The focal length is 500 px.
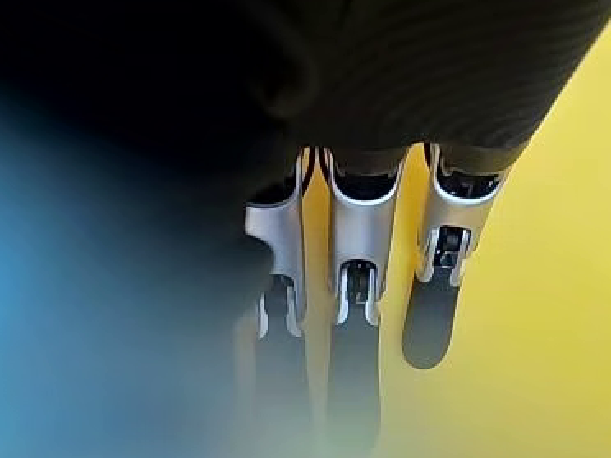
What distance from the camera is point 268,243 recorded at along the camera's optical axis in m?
0.092

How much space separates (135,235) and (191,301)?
0.017m

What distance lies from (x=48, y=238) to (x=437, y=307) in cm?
9.3

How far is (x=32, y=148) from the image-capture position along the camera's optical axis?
0.054 m

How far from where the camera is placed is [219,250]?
0.072 meters

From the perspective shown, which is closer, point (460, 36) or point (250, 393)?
point (460, 36)

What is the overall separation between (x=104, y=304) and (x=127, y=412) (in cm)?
3.1

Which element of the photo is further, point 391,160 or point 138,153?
point 391,160

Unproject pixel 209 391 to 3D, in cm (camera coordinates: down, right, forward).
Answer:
(3.4, -2.0, 9.9)

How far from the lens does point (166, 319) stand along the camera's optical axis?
3.07 inches

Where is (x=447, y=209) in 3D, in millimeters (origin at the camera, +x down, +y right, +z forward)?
(-4, 30, 106)

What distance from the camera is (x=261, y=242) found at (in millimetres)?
87

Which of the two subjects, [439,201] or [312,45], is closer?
[312,45]

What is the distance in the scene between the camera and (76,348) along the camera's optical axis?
0.076m

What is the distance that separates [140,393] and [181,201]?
0.045 metres

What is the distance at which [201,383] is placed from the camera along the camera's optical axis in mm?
96

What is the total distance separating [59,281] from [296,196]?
1.98 inches

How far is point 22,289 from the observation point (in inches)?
2.58

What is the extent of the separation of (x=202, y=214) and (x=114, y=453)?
6.2 centimetres

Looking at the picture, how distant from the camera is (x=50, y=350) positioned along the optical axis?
7.5 cm

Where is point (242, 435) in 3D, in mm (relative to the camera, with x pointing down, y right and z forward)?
(50, -16, 114)
